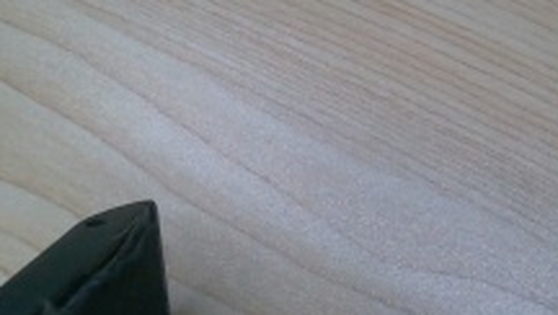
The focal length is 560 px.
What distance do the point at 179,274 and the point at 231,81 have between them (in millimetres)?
46

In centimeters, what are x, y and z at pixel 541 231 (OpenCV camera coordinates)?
(5.3, 1.5, 10.7)

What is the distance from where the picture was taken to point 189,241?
0.382ft

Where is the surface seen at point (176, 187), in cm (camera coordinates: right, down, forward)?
(-2.1, 0.6, 12.1)

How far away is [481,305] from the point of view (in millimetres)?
102

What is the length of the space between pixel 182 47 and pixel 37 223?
5.1cm

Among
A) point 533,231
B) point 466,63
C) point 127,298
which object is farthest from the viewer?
point 466,63

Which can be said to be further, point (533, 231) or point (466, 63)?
point (466, 63)

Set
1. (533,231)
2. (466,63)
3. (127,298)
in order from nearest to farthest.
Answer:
(127,298)
(533,231)
(466,63)

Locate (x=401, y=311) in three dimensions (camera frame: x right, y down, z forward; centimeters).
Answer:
(2.3, 2.9, 10.4)

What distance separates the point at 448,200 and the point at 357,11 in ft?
0.177

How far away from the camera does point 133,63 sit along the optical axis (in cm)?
13.7

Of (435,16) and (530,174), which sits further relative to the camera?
(435,16)

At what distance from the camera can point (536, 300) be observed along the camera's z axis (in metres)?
0.101

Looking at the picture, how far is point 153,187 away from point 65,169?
0.76 inches

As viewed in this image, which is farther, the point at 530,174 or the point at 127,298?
the point at 530,174

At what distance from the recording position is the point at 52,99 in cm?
13.4

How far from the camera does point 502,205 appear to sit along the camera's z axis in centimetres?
11.1

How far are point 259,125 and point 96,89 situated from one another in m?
0.038

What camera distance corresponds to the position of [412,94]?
126mm

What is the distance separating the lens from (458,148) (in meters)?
0.118

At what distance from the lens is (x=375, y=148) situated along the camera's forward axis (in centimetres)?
12.1

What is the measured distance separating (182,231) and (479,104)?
0.070 metres
